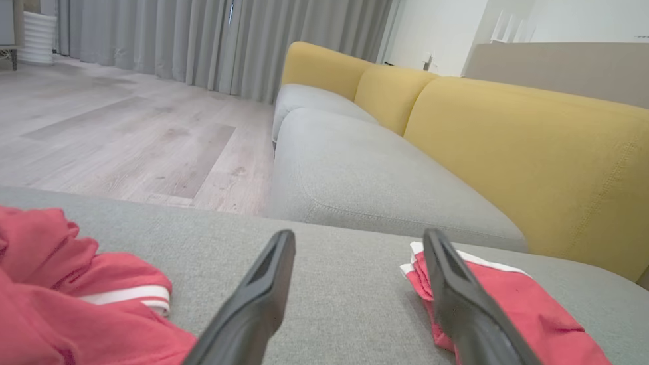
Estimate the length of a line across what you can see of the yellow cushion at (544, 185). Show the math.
Actual span: about 40.8 cm
Endpoints: (528, 245), (569, 95)
Span in pixels = sqrt((569 - 528)^2 + (245 - 95)^2) = 156 px
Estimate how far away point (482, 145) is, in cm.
104.8
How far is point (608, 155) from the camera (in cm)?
67.2
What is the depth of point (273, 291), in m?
0.08
